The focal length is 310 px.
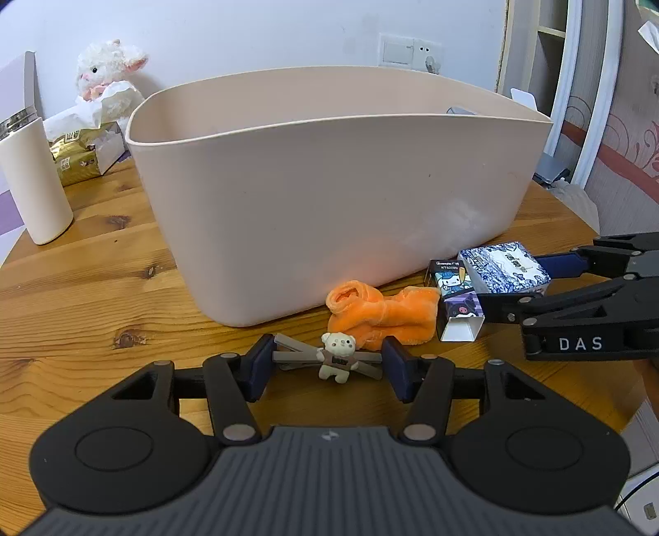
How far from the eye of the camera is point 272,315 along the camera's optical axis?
0.17 m

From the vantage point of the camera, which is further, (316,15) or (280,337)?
(316,15)

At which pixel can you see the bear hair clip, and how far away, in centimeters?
(335, 360), 14.5 centimeters

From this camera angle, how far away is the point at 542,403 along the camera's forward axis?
5.9 cm

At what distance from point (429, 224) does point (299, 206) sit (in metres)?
0.08

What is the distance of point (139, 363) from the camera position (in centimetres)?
15.1

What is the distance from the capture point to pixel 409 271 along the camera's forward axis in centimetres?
19.0

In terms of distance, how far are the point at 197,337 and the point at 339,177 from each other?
124 millimetres

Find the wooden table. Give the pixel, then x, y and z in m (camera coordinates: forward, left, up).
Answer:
[103, 297], at (0.187, 0.172, -0.023)

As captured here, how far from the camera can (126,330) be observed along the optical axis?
0.17 meters

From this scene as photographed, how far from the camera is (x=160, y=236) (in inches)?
9.58

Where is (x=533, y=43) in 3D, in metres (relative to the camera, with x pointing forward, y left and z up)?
(0.561, -0.599, 0.653)

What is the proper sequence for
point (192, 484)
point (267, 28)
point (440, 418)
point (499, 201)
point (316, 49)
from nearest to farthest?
point (192, 484)
point (440, 418)
point (499, 201)
point (267, 28)
point (316, 49)

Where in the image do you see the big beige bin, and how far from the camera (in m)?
(330, 190), 0.121 m

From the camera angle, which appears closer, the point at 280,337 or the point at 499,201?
the point at 280,337

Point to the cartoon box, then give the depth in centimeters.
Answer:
(454, 301), 16.4 centimeters

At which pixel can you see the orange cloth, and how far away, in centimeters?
(382,316), 15.9 centimeters

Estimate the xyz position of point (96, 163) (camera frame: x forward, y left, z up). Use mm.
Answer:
(341, 348, 154)

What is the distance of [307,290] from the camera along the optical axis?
0.16m

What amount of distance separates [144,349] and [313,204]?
136mm

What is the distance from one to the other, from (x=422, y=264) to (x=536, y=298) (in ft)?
0.25

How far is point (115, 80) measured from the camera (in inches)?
14.41
